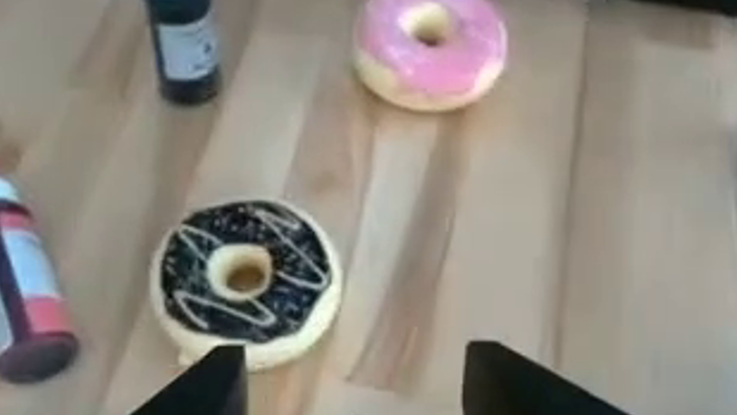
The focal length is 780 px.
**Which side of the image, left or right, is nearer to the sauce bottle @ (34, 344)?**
left

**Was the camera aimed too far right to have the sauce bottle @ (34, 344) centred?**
yes

